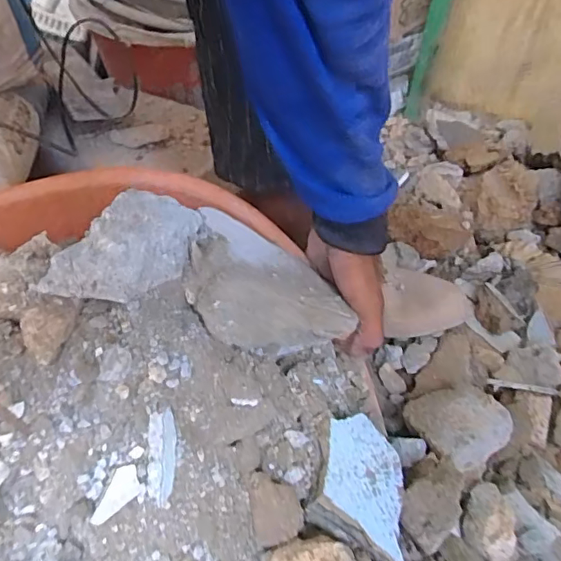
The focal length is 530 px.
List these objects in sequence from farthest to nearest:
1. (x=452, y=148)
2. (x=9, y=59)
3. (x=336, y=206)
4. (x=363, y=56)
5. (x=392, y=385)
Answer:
(x=452, y=148)
(x=9, y=59)
(x=392, y=385)
(x=336, y=206)
(x=363, y=56)

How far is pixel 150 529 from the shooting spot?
33.8 centimetres

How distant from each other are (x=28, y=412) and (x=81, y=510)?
0.071 m

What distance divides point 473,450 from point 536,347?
17.1cm

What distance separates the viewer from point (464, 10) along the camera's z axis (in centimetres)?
96.1

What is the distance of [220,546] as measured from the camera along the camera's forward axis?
343mm

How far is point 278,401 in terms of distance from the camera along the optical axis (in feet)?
1.276

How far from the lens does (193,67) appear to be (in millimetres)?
835

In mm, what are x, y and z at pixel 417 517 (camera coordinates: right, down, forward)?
(96, 166, 367)

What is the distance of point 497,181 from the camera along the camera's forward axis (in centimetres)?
72.2

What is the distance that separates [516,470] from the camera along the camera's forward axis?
447 millimetres

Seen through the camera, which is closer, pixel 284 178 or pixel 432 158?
pixel 284 178

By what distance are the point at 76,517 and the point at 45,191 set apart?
0.300m

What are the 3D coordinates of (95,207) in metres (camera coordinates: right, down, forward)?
(-0.178, -0.070, 0.505)

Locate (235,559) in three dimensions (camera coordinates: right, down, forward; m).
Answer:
(-0.030, 0.184, 0.345)

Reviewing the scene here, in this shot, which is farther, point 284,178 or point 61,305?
point 284,178

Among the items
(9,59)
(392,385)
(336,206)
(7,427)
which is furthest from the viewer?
(9,59)

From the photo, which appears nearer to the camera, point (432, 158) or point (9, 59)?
point (9, 59)

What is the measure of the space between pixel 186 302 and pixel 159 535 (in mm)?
157

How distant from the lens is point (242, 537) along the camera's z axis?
350 mm

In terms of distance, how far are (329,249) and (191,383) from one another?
0.525 ft

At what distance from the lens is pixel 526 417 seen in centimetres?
45.3

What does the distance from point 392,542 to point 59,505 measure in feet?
0.719
